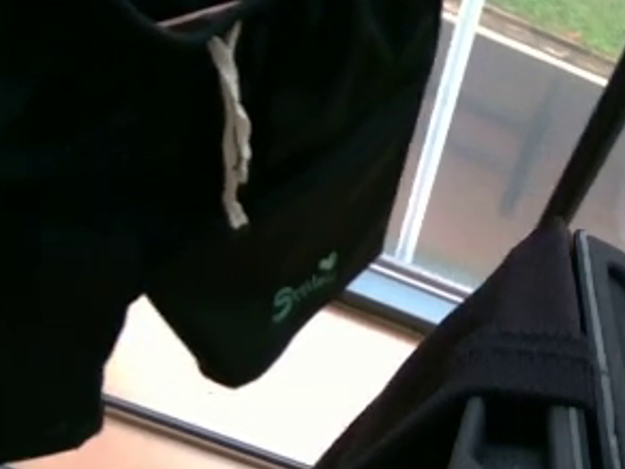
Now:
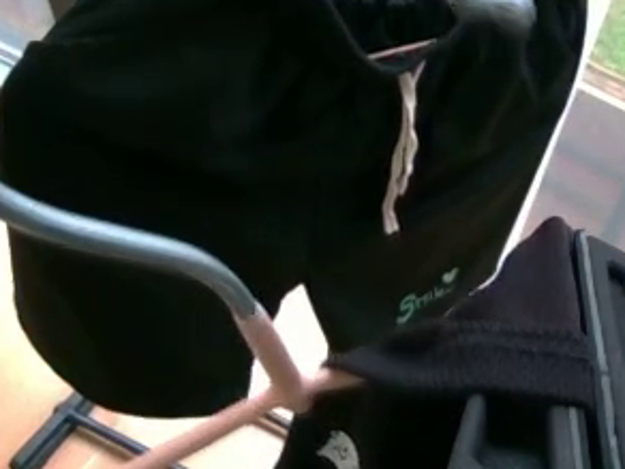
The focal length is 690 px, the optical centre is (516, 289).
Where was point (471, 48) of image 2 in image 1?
[299, 5]
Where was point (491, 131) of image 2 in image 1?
[343, 99]
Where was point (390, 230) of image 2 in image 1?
[238, 223]
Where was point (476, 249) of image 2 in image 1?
[356, 231]
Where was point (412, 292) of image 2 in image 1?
[285, 285]
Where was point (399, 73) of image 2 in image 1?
[206, 41]
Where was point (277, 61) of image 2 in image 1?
[27, 35]
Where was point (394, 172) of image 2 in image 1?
[229, 158]
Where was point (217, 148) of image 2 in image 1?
out of view
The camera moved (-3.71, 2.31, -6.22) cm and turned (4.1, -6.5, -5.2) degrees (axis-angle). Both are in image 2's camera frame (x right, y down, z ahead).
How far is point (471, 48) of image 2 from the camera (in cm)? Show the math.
In image 1: (299, 5)
Lens distortion: small
With the camera's turn undone = (299, 5) rotated by (-4.1, 6.5, 5.2) degrees = (410, 54)
Shift in x = 410 − 471 = -61 px
Pixels from centre = 410 − 516 = -106 px
Depth = (focal length × move right − pixels from centre × move ahead) ÷ shift = (690 × (-3.71) − (-106) × (-6.22)) ÷ (-61) = (-2559.9 − 659.32) ÷ (-61) = -3219.22 ÷ (-61) = 52.8 cm
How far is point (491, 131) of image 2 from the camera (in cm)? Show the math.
In image 1: (343, 99)
Lens distortion: small
With the camera's turn undone = (343, 99) rotated by (-4.1, 6.5, 5.2) degrees = (441, 144)
Shift in x = 441 − 491 = -50 px
Pixels from centre = 441 − 516 = -75 px
Depth = (focal length × move right − pixels from centre × move ahead) ÷ shift = (690 × (-3.71) − (-75) × (-6.22)) ÷ (-50) = (-2559.9 − 466.5) ÷ (-50) = -3026.4 ÷ (-50) = 60.5 cm
